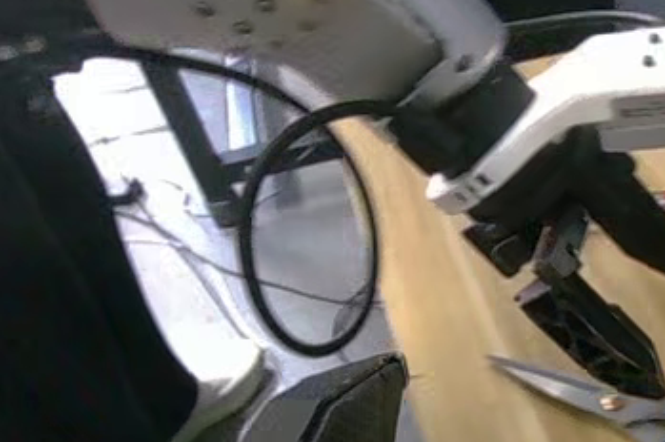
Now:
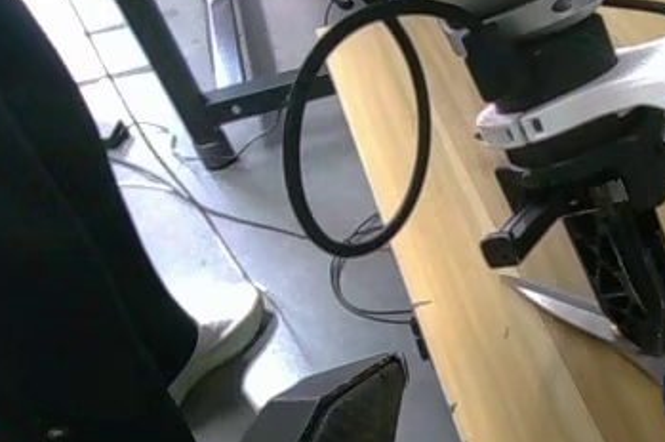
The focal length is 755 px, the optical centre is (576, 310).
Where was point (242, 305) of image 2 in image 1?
[243, 362]
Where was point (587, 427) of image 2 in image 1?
out of view
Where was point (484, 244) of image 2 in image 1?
moved
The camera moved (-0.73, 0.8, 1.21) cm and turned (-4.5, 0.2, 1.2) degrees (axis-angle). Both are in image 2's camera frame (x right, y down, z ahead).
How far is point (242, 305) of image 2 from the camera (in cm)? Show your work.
In image 1: (243, 362)
Lens distortion: small
Without the rotation = (243, 362) rotated by (4.5, -0.2, -1.2) degrees = (241, 310)
Parallax in y = 310 - 305 = 5 px, too small to triangulate
Depth by eye: about 101.8 cm
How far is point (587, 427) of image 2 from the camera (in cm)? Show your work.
In image 1: out of view, so can't triangulate
Depth by eye: about 30.8 cm
